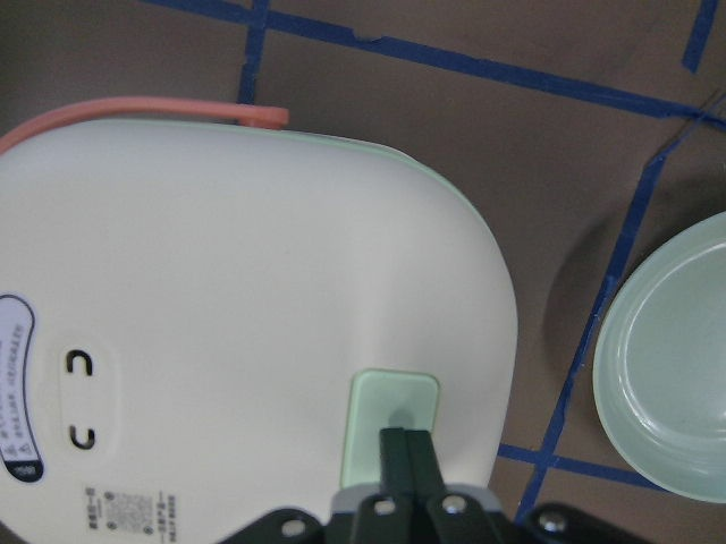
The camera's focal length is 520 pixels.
* **further back: the spot at pixel 306,196 or the spot at pixel 683,364:** the spot at pixel 683,364
* **the spot at pixel 287,511 depth:** 4 in
* **camera range to the spot at pixel 270,145:** 6 in
* **measured depth of the spot at pixel 33,527:** 7 in
* **distance between the spot at pixel 287,511 and the spot at pixel 33,527:** 5 in
* **Euclidean the spot at pixel 22,334–the spot at pixel 306,196:** 4 in
* **the spot at pixel 309,214 to the spot at pixel 270,145 straight line:** 1 in
* **the spot at pixel 309,214 camera distance:** 6 in
